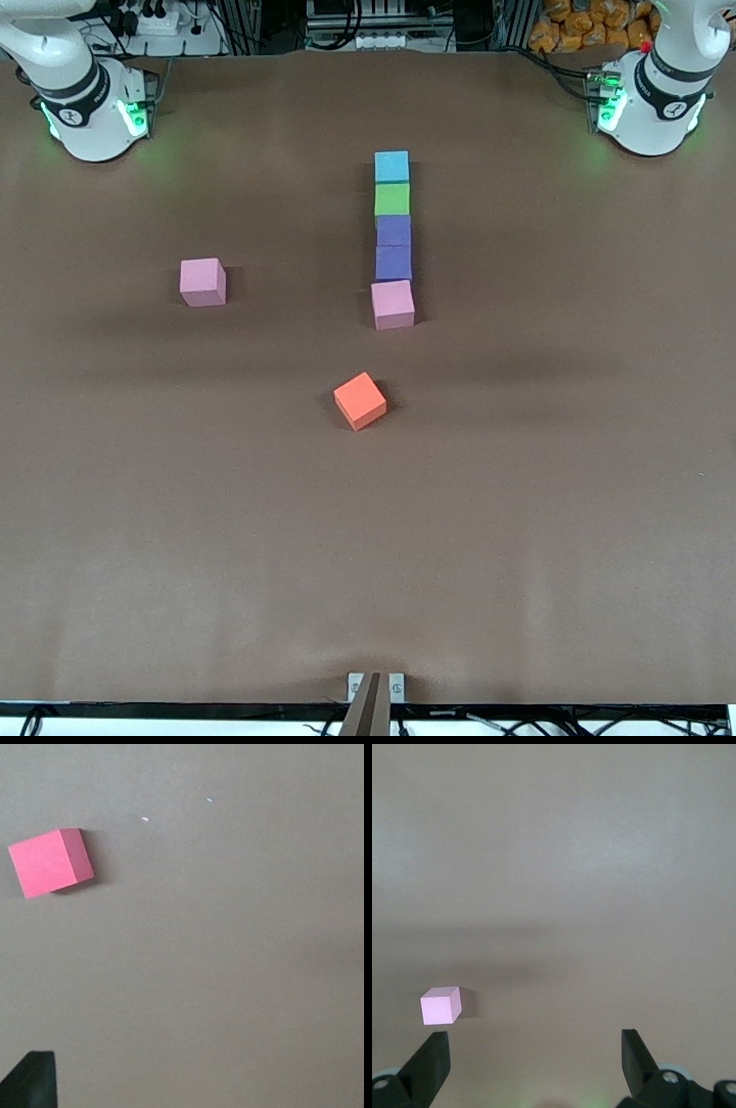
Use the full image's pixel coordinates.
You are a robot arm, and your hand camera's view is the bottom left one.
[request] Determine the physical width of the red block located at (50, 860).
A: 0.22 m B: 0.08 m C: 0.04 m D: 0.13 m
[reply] B
